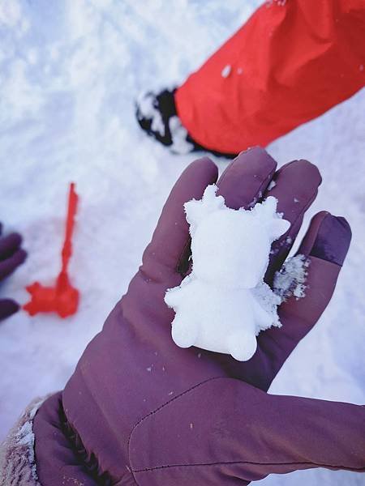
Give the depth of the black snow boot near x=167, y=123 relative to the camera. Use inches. Around 43.5 in.
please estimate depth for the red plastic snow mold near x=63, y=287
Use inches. Around 40.6 in.
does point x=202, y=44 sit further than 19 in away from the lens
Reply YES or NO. YES.
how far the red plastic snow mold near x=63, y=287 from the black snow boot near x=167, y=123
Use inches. Around 12.8 in.
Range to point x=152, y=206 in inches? Around 43.1 in.
